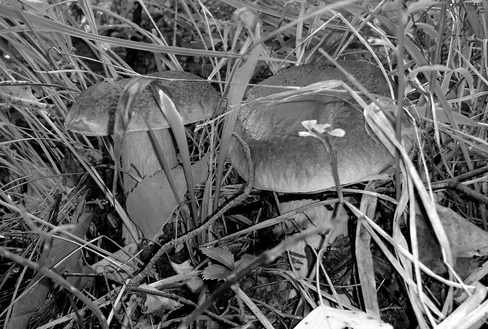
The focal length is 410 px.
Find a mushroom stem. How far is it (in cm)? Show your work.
Location: (145, 155)
Edge pixels: (122, 176), (170, 133)
Span in pixels = sqrt((170 - 122)^2 + (176 - 133)^2) = 64 px
Physical span: about 5.0 cm
Distance = focal length * physical span / span in pixels = 410 * 5.0 / 64 = 32.0 cm
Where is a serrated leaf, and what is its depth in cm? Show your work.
Location: (161, 196)
Edge pixels: (134, 221), (210, 154)
Span in pixels = sqrt((210 - 134)^2 + (221 - 154)^2) = 101 px
Physical span: about 6.5 cm
Distance = focal length * physical span / span in pixels = 410 * 6.5 / 101 = 26.4 cm
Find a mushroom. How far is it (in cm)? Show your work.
Location: (309, 152)
Edge pixels: (244, 179), (382, 75)
Span in pixels = sqrt((382 - 244)^2 + (179 - 75)^2) = 173 px
Physical span: about 9.7 cm
Distance = focal length * physical span / span in pixels = 410 * 9.7 / 173 = 23.0 cm
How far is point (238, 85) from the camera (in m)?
0.21
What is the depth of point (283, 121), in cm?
23.4
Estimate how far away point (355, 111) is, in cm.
22.4
